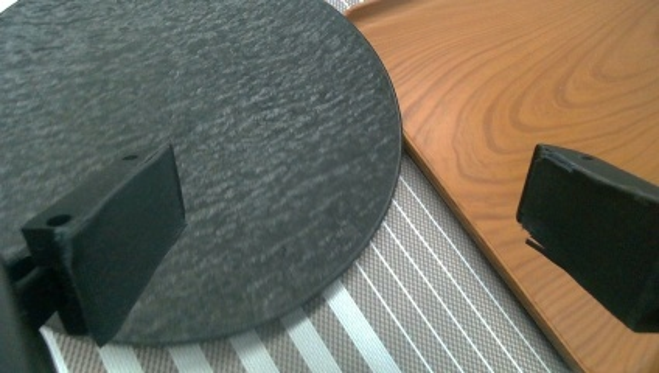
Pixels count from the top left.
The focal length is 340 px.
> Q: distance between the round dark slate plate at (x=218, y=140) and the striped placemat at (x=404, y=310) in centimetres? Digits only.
12.6
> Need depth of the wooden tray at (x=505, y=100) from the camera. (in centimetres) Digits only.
22.3
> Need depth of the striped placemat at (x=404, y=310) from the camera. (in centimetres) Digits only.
16.5
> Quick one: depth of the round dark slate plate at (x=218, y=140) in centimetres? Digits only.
17.2
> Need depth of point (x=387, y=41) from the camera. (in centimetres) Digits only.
22.7
